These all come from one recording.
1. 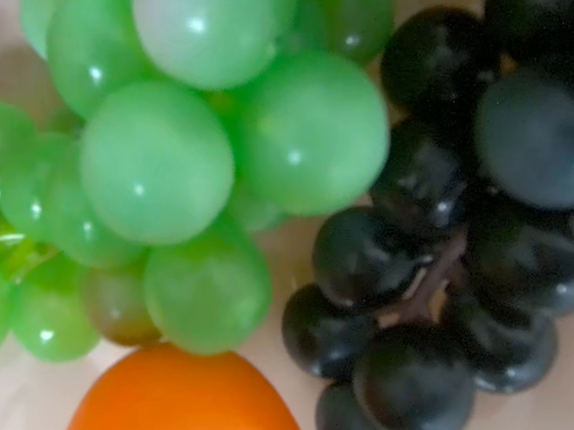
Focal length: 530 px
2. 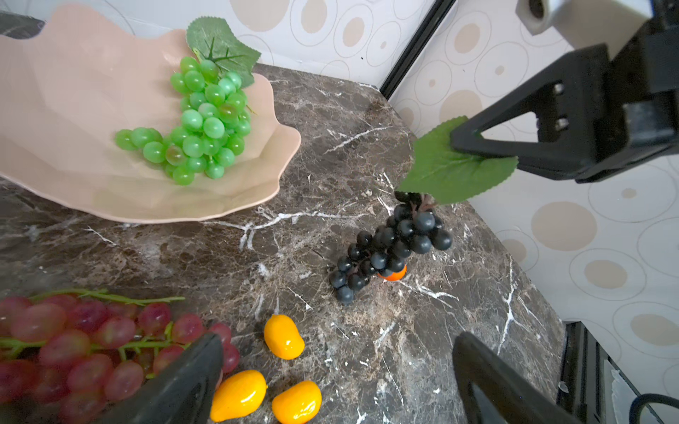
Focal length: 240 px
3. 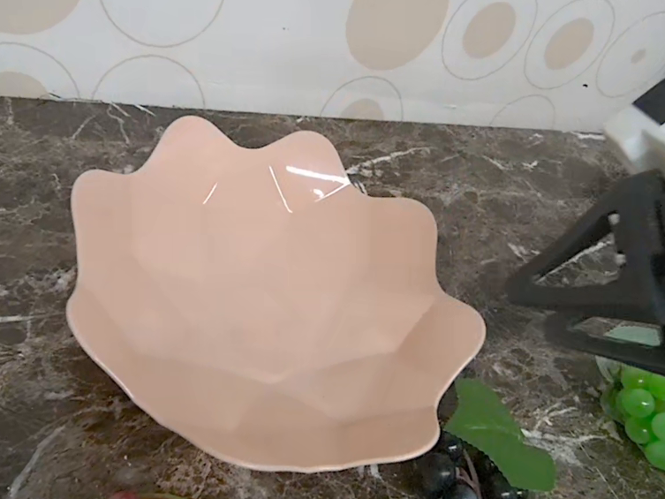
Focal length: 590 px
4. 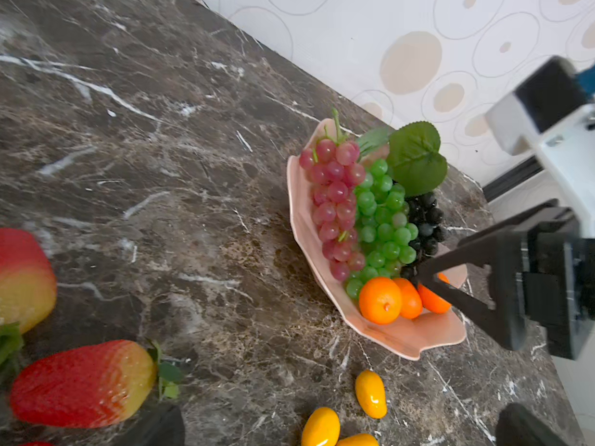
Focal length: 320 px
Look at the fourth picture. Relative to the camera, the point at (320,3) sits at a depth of 46.1 centimetres.
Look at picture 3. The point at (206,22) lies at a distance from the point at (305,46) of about 9.8 centimetres.
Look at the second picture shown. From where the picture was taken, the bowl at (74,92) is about 22.3 centimetres away.
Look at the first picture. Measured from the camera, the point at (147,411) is 7.7 centimetres away.
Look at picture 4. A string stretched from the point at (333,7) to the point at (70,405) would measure 49.7 centimetres.
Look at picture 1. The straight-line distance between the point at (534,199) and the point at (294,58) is 3.6 centimetres.
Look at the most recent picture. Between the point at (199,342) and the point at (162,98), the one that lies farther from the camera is the point at (162,98).
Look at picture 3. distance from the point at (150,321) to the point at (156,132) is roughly 20.2 centimetres
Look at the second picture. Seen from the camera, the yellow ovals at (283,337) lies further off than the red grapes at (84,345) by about 6.9 centimetres.
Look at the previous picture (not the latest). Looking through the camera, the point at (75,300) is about 28.6 centimetres away.
